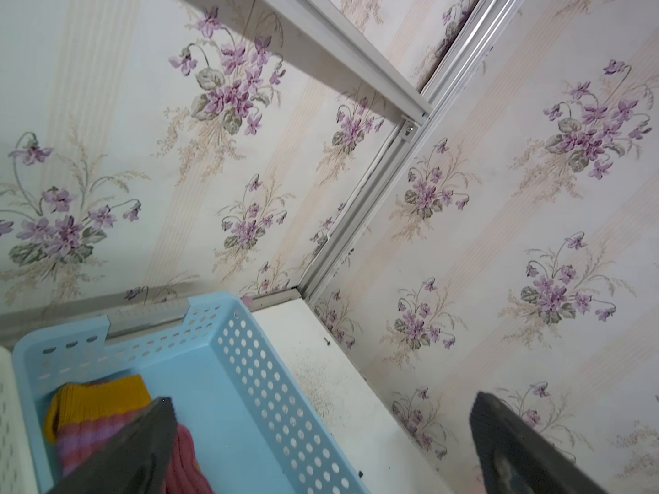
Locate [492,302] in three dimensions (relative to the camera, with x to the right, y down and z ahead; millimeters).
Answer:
(262, 83, 504)

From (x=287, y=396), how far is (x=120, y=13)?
35.7cm

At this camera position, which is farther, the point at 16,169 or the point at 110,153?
the point at 110,153

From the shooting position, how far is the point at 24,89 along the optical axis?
20.3 cm

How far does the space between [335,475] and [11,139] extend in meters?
0.38

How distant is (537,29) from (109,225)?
61.1 centimetres

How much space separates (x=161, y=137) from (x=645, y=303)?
23.89 inches

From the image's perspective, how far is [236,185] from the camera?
388 mm

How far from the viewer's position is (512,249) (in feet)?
1.59

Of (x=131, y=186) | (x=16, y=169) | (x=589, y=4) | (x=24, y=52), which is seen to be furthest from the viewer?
(x=589, y=4)

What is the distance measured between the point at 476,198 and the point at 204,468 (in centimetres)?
50.1

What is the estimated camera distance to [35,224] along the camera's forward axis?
25.9 centimetres

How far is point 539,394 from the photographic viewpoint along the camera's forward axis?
0.48 metres

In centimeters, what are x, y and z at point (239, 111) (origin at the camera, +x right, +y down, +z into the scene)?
(-9.7, -13.6, 32.4)

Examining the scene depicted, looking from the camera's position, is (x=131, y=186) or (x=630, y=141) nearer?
(x=131, y=186)

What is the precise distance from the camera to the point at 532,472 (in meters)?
0.07

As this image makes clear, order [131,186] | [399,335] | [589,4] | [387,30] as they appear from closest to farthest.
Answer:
[131,186]
[387,30]
[589,4]
[399,335]

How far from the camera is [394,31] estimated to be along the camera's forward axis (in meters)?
0.39

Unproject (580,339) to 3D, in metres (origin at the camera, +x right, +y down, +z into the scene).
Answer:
(0.356, 0.122, 0.447)

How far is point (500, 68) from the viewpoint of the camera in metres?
0.47

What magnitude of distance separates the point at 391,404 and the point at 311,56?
57.0 centimetres

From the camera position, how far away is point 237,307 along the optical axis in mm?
394

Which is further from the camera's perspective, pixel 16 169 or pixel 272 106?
pixel 272 106
